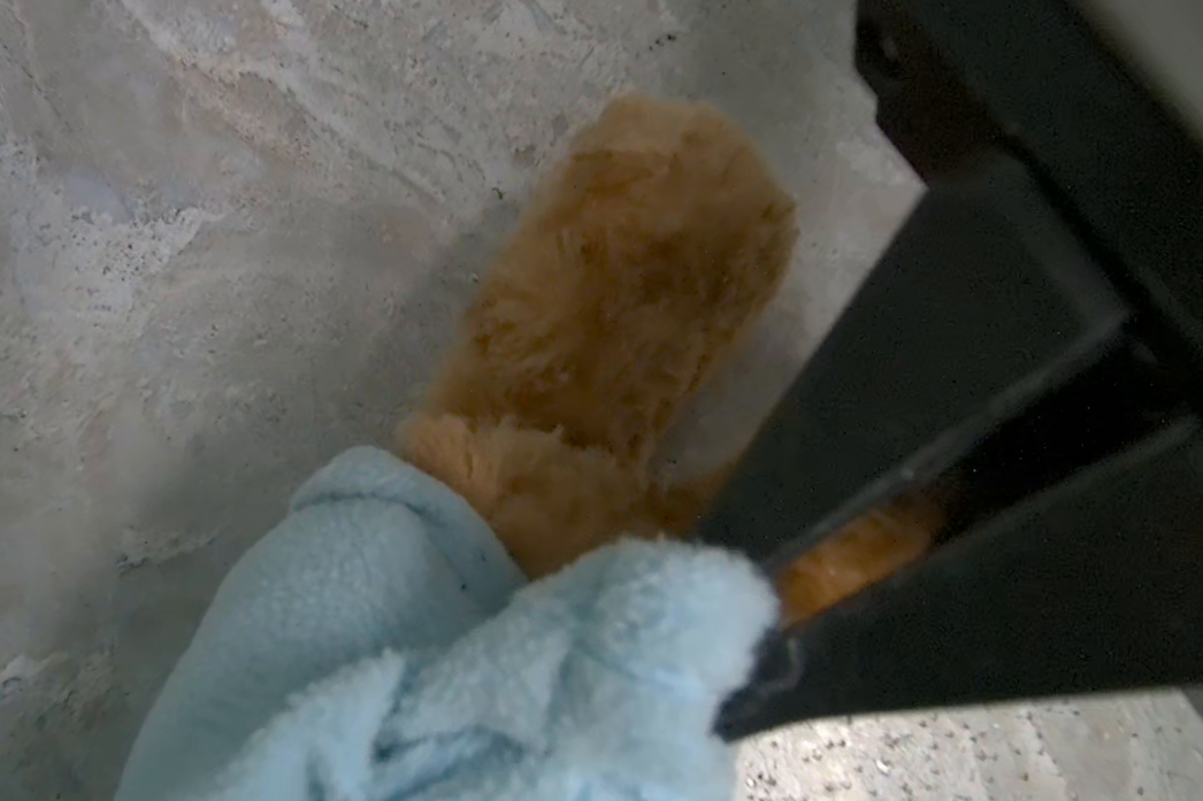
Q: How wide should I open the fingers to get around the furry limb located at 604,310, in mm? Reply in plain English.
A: The breadth of the furry limb located at 604,310 is about 48 millimetres.
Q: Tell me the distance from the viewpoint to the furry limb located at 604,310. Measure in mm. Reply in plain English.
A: From the lens, the furry limb located at 604,310 is about 151 millimetres away.
